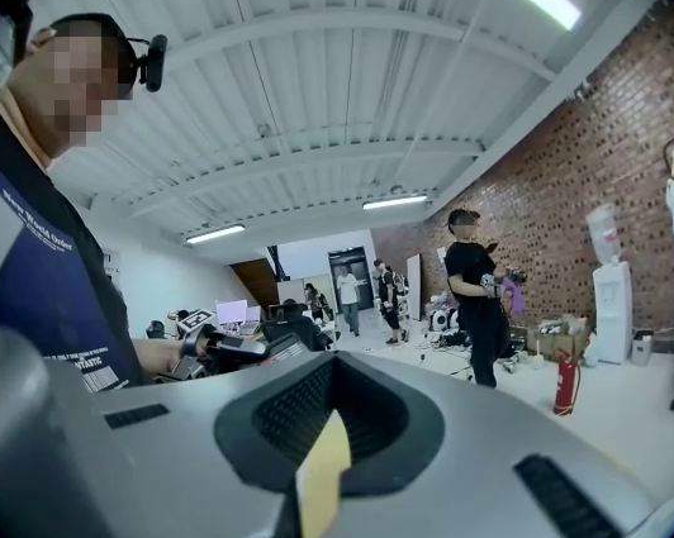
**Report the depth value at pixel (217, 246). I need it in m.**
4.11m or so.

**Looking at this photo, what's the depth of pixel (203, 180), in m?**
Looks like 2.05m.

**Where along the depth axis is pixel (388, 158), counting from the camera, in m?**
About 2.52m from the camera.

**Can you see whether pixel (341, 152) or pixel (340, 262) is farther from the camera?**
It's pixel (340, 262).

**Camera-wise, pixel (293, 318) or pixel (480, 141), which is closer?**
Pixel (293, 318).

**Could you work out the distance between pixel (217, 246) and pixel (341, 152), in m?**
3.64m or so.

